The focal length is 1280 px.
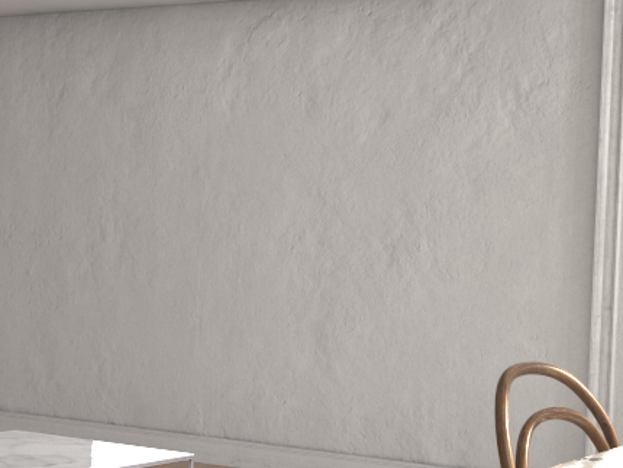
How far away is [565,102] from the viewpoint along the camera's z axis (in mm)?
5883

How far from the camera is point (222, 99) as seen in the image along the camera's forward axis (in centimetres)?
698

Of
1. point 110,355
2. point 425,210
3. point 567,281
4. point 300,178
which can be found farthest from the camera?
point 110,355

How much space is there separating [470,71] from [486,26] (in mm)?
228

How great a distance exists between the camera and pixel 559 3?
5.92 m

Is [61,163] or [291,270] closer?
[291,270]

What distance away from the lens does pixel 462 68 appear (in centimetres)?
619

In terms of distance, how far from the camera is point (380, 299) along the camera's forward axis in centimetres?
638

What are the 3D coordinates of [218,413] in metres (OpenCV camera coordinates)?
(-0.49, 0.95, 6.89)

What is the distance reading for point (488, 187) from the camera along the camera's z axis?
6082 millimetres

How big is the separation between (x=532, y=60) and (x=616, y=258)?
3.39ft

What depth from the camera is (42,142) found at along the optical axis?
7.68 meters

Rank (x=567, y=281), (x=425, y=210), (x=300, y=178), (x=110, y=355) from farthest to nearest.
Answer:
(x=110, y=355) > (x=300, y=178) > (x=425, y=210) > (x=567, y=281)

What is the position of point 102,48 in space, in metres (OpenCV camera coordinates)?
(-1.18, -1.06, 7.46)

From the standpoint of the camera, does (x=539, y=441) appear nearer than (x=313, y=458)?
Yes

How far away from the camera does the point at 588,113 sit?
5816 mm

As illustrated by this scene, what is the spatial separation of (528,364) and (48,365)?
5593mm

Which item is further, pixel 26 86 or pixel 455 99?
pixel 26 86

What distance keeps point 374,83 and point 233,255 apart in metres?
1.21

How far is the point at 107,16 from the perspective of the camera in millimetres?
7449

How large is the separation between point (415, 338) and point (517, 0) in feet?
5.59

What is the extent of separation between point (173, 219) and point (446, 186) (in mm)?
1685

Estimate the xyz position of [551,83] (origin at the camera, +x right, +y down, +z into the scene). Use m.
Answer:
(1.12, -0.71, 5.93)
